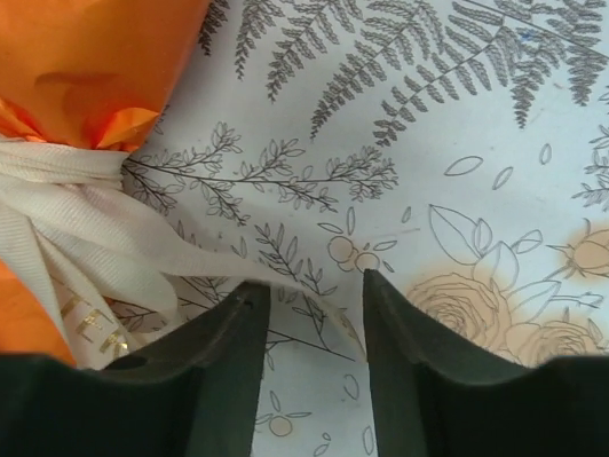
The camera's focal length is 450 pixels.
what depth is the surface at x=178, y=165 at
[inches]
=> 6.1 inches
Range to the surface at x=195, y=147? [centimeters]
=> 15.3 centimeters
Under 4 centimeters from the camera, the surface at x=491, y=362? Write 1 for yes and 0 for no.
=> 0
